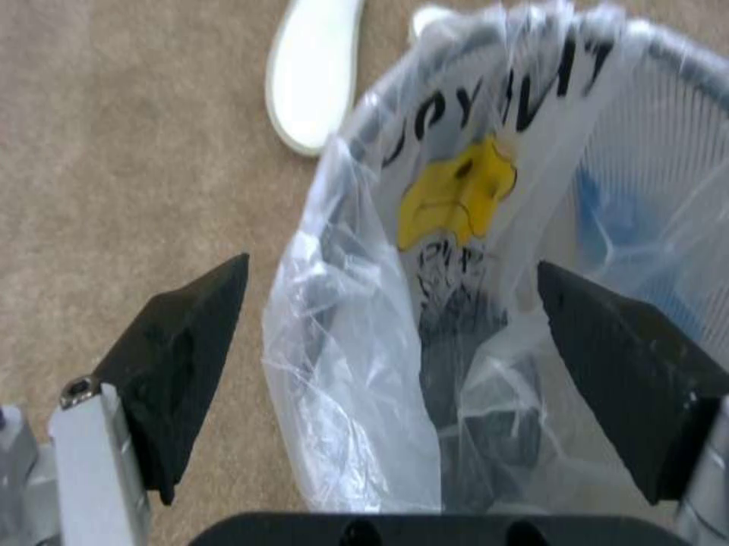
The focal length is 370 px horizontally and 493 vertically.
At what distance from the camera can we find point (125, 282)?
1.428 ft

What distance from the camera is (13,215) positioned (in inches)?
18.17

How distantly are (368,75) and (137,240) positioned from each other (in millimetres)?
341

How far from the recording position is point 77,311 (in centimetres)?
42.7

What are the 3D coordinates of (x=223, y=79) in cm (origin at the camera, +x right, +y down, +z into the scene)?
(-19.3, -20.5, 50.9)

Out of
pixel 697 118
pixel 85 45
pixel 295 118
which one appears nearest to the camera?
pixel 697 118

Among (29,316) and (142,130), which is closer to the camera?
(29,316)

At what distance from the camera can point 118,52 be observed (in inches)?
20.61

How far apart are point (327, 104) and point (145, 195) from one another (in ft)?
0.815

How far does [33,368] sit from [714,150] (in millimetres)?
617

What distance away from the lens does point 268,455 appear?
385mm

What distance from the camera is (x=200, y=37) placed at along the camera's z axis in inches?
20.81

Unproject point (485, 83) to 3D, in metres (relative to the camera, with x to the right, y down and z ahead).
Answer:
(0.075, -0.088, 0.222)

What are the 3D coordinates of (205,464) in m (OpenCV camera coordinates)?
(-0.165, 0.150, 0.383)

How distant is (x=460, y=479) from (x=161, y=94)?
0.528 m

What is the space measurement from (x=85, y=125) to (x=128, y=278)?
0.629ft

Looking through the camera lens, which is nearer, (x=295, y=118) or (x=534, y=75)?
(x=534, y=75)

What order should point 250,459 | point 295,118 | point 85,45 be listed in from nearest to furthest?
point 250,459 < point 295,118 < point 85,45

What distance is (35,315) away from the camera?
426 millimetres

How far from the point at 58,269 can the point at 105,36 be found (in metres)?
0.275

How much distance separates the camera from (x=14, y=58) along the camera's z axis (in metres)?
0.524

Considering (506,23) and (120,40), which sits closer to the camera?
(506,23)

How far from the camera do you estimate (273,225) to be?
1.483 ft
